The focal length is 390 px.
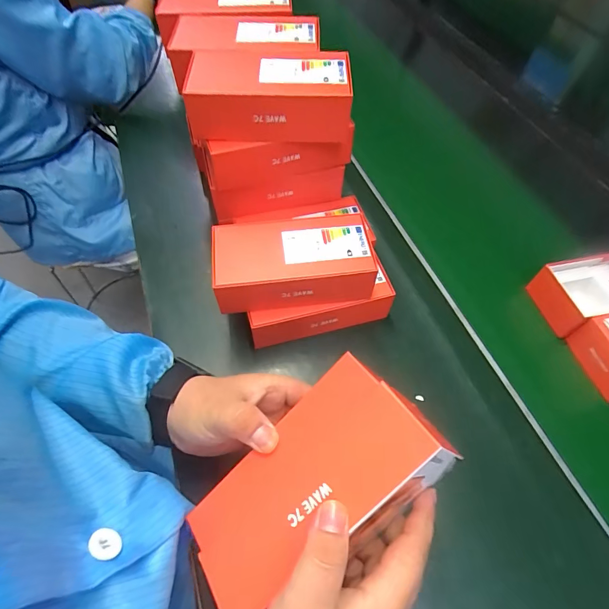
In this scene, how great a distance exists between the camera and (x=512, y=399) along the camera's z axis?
18.45 inches

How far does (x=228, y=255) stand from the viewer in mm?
434

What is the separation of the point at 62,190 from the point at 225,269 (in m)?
0.559

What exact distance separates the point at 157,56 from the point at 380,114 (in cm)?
57.3

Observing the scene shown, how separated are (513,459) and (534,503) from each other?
44 mm

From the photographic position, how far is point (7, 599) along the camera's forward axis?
0.176m

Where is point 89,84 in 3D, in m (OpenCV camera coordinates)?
(-0.368, -0.375, 0.663)

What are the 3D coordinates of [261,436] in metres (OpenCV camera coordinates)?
(-0.031, 0.096, 0.281)

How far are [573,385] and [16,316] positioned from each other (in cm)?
66.4

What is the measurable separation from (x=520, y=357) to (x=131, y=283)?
1.154 meters

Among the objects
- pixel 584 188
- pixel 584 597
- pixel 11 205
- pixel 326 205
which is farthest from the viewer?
pixel 584 188

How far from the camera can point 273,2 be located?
1.762ft

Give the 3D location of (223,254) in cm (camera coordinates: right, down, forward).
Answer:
(-9.0, -5.6, 43.6)

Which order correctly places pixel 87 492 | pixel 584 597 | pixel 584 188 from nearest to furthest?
pixel 87 492, pixel 584 597, pixel 584 188

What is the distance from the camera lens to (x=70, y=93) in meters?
0.658

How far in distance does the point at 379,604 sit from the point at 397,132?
3.343 feet

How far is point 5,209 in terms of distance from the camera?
78.6 centimetres

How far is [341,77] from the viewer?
435 mm

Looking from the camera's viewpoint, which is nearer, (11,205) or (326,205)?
(326,205)

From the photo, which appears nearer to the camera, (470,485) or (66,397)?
(66,397)

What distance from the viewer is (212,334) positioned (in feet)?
1.689

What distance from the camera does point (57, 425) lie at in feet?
0.954

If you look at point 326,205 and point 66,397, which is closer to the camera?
point 66,397
